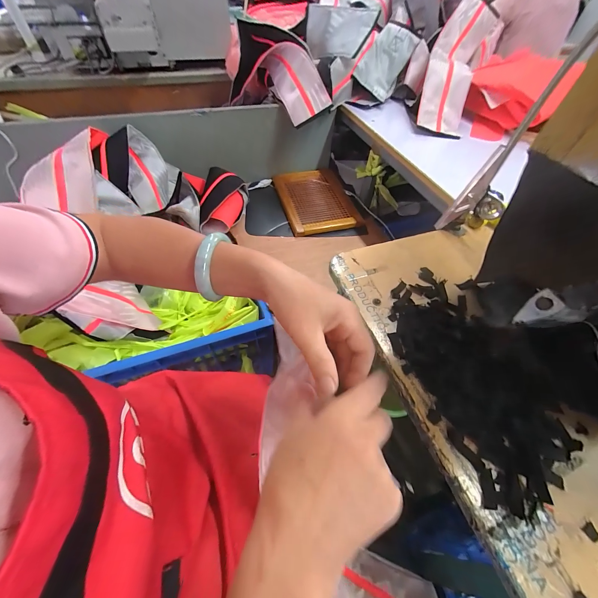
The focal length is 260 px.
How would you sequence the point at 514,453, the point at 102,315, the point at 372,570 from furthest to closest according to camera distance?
the point at 102,315 > the point at 372,570 > the point at 514,453

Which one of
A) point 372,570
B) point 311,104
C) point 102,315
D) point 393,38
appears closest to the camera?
point 372,570

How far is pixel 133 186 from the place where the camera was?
2.386 feet

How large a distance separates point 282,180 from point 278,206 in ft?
0.296

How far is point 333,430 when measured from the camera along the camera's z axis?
0.173 m

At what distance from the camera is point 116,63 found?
0.939 metres

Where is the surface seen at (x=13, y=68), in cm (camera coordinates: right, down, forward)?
(-95.9, -77.5, 87.5)

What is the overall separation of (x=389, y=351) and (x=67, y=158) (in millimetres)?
789

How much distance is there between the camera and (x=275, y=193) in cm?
92.4

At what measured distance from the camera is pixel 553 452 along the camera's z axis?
0.283 metres

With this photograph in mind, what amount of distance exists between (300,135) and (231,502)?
97.7cm

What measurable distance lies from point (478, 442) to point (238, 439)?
35.9 centimetres

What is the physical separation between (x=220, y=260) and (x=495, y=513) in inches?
14.30

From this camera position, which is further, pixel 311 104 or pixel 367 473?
pixel 311 104

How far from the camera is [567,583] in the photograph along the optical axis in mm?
227

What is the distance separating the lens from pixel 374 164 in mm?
811

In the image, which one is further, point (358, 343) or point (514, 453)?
point (514, 453)

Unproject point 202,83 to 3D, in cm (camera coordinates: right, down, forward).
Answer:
(-35.8, -80.0, 96.7)

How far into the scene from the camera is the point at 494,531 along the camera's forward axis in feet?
0.796

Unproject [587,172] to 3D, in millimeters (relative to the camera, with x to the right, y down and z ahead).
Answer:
(175, -77, 159)

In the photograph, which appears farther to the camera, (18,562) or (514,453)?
(514,453)

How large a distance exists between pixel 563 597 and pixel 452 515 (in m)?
0.660

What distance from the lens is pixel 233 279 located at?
26.3 cm
